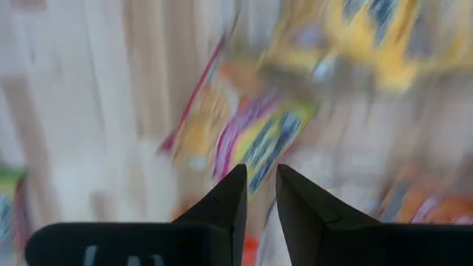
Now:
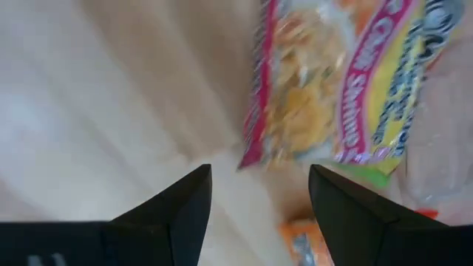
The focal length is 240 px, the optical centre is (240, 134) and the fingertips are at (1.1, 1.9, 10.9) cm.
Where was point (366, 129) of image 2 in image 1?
[232, 158]
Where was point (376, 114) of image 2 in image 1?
[240, 153]
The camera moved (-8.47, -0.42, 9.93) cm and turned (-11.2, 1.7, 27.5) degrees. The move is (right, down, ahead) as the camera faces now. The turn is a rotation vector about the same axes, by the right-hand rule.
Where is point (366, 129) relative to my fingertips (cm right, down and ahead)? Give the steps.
Same point in image 1: (232, 158)
Lens distortion: small
Corrected for the turn = (232, 158) rotated by (11.2, -1.7, -27.5) degrees = (226, 115)
Disparity in x = 226 − 366 = -140 px
Pixels from centre = 226 − 240 = -14 px
Depth = (focal length × move right − pixels from centre × move ahead) / disparity = (240 × (-8.47) − (-14) × 9.93) / (-140) = (-2032.8 − (-139.02)) / (-140) = -1893.78 / (-140) = 13.5 cm
Right of the camera = (x − centre x) × depth / focal length = (366 − 240) × 13.5 / 240 = 7.1 cm
Down from the camera = (y − centre y) × depth / focal length = (129 − 134) × 13.5 / 240 = -0.3 cm
Offset = (right, down, depth) − fingertips = (7.1, -0.3, 13.5) − (1.1, 1.9, 10.9) = (6.0, -2.2, 2.6) cm
Between the fingers? no
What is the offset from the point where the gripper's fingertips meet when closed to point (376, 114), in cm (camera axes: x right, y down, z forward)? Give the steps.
Same point in image 1: (240, 153)
Lens distortion: small
Corrected for the turn = (240, 153) rotated by (11.2, -1.7, -27.5) degrees = (231, 107)
Disparity in x = 231 − 376 = -145 px
Pixels from centre = 231 − 240 = -9 px
Depth = (focal length × move right − pixels from centre × move ahead) / disparity = (240 × (-8.47) − (-9) × 9.93) / (-145) = (-2032.8 − (-89.37)) / (-145) = -1943.43 / (-145) = 13.4 cm
Right of the camera = (x − centre x) × depth / focal length = (376 − 240) × 13.4 / 240 = 7.6 cm
Down from the camera = (y − centre y) × depth / focal length = (114 − 134) × 13.4 / 240 = -1.1 cm
Offset = (right, down, depth) − fingertips = (7.6, -1.1, 13.4) − (1.1, 1.9, 10.9) = (6.5, -3.0, 2.5) cm
Between the fingers? no
